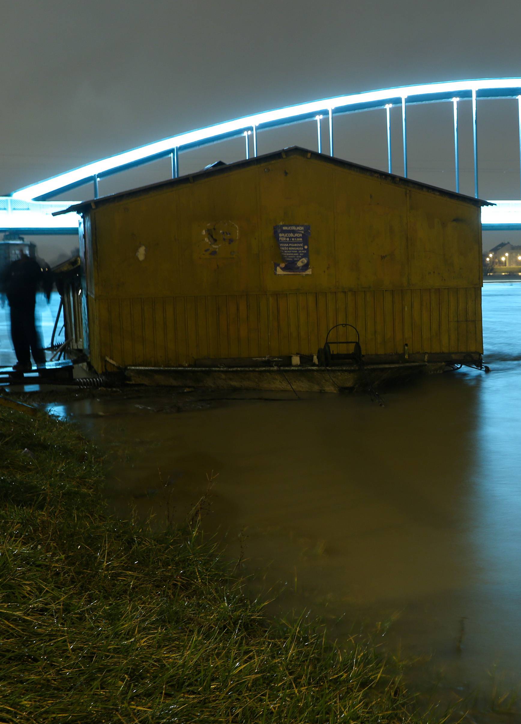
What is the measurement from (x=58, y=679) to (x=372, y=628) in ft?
5.07

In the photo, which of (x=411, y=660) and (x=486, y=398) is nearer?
(x=411, y=660)

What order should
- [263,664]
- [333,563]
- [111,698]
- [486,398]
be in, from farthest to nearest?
[486,398]
[333,563]
[263,664]
[111,698]

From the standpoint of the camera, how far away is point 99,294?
33.9 feet

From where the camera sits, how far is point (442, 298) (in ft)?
35.9

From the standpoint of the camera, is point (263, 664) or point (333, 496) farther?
point (333, 496)

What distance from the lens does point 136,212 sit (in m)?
10.4

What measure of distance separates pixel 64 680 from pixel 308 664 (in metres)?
0.95

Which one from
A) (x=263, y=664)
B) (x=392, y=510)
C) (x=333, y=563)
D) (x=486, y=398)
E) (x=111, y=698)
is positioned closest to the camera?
(x=111, y=698)

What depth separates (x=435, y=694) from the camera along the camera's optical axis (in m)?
2.71

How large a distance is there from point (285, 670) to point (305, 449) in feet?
13.4

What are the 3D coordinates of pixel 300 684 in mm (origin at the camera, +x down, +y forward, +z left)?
(1206, 2564, -149)

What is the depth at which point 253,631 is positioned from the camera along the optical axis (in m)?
3.04

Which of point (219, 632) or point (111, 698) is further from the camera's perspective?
point (219, 632)

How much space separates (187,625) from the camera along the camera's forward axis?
2.93 m

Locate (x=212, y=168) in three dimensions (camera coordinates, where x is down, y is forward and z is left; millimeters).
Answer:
(-3030, 10621, 753)

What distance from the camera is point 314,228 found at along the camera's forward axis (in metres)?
10.5

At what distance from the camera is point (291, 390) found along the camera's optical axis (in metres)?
10.1

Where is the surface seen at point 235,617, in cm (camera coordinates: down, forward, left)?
(116, 311, 11)

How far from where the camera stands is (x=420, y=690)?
274 cm

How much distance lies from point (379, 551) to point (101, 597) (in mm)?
1810

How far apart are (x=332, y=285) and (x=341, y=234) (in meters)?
0.80

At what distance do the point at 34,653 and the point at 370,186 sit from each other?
9.40 metres
